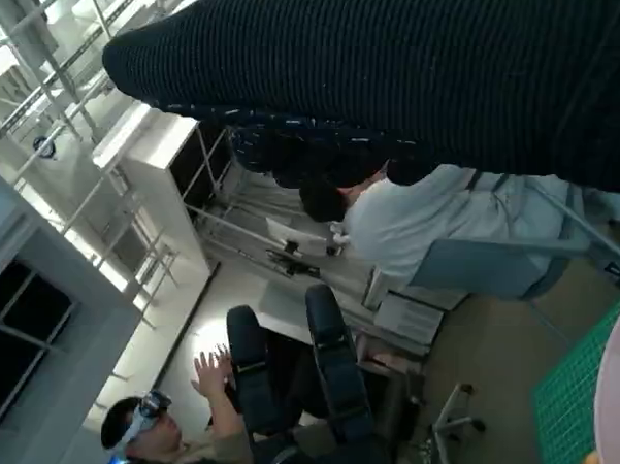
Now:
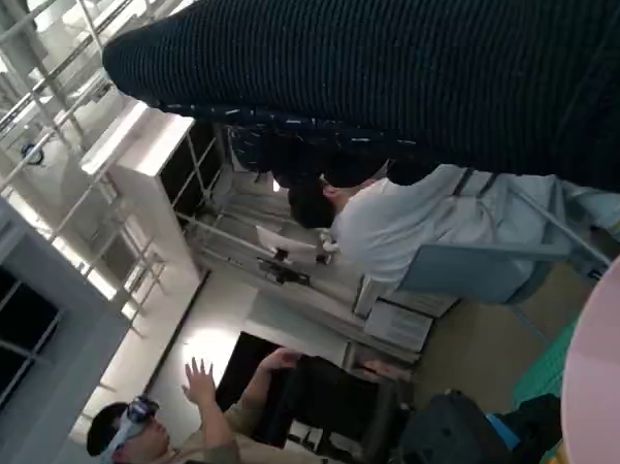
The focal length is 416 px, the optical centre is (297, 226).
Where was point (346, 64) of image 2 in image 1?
moved
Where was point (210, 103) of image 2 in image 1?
on the gripper
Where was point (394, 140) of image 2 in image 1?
on the gripper
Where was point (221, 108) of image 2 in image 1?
on the gripper
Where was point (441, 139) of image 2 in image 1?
on the gripper
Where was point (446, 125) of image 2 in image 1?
on the gripper
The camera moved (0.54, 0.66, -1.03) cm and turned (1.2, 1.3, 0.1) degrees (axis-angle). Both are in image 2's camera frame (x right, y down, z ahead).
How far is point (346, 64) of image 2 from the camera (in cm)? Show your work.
In image 1: it moved, so can't triangulate
Depth by eye ≈ 6.9 cm
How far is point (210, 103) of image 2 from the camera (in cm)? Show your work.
In image 1: it moves with the camera, so can't triangulate
Depth by eye ≈ 8.2 cm
